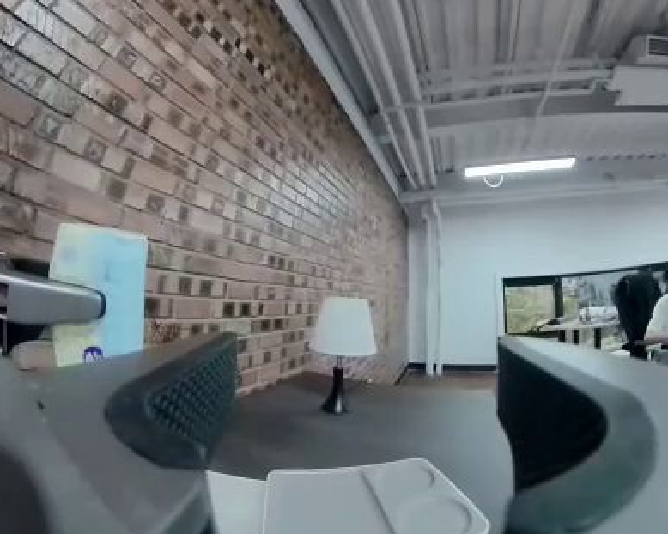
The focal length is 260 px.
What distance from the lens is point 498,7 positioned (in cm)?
96.3

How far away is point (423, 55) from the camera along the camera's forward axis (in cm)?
153.3

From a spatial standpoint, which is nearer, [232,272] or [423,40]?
[232,272]

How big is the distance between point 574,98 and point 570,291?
2.655m

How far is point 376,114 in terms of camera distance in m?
2.279

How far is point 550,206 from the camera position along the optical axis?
2925mm

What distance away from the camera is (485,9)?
1.010m

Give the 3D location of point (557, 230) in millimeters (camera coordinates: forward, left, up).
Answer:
(2889, -3151, 374)

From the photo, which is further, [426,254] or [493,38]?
[426,254]

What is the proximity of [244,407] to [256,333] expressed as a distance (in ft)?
0.833

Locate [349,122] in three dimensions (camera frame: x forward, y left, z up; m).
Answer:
(1.680, -0.098, 1.040)

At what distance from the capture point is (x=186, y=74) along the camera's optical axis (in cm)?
56.3

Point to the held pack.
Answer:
[122, 287]

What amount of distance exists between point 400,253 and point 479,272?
123.0 cm

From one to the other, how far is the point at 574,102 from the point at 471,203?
1993 mm

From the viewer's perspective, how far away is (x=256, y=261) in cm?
92.5

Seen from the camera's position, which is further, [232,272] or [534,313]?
[534,313]

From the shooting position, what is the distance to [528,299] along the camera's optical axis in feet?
10.455
